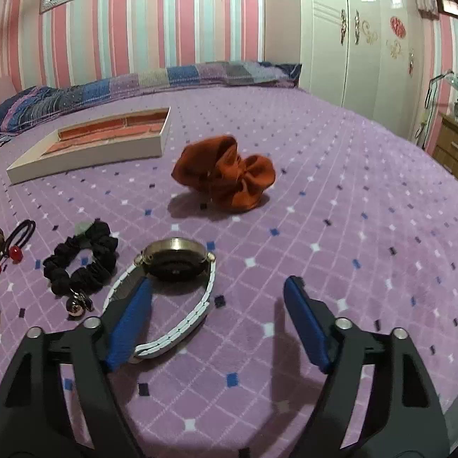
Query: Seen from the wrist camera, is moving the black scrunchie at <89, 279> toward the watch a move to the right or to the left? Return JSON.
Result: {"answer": "right"}
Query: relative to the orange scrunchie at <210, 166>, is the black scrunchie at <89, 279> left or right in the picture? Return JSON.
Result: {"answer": "left"}
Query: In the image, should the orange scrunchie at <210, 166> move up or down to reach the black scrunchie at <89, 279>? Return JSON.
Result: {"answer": "down"}
